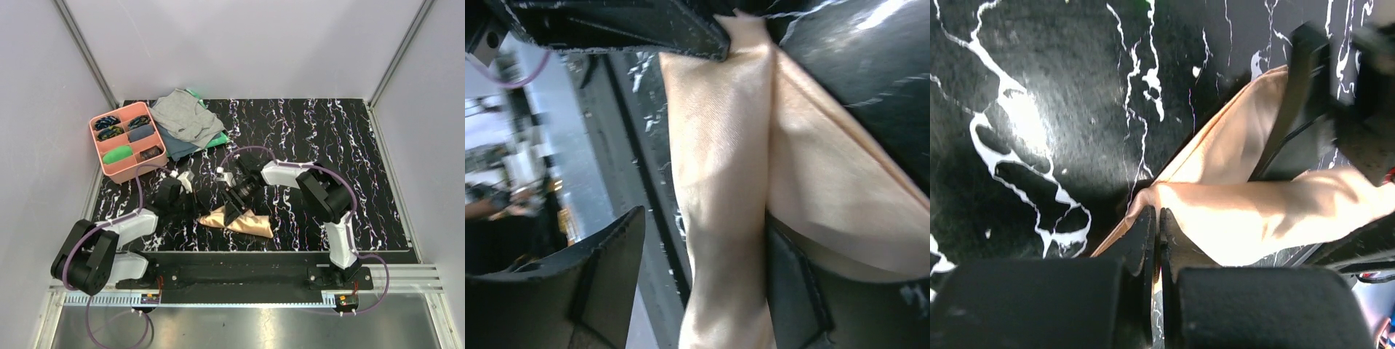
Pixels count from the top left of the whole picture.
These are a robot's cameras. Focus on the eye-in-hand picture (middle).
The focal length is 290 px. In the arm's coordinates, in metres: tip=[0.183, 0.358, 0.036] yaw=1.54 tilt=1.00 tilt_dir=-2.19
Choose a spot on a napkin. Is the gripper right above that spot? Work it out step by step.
Napkin: pixel (719, 160)
Spot straight below the gripper: (697, 214)
Error right in the picture ≈ 0.018 m
Error up in the picture ≈ 0.036 m
Picture right, in the arm's axes = (cos(yaw), sin(yaw)) = (cos(1.54), sin(1.54)) = (0.031, 1.000)
Picture up, in the arm's axes = (-sin(yaw), cos(yaw)) = (-1.000, 0.031)
Move = error right * picture right + error up * picture up = 0.018 * (0.031, 1.000) + 0.036 * (-1.000, 0.031) = (-0.035, 0.019) m
Goal = tip + move = (0.183, 0.358) + (-0.035, 0.019) = (0.148, 0.377) m
Length of the move = sqrt((-0.035)^2 + 0.019^2) = 0.040 m
Lined up (within 0.02 m)? 0.040 >= 0.02, so no
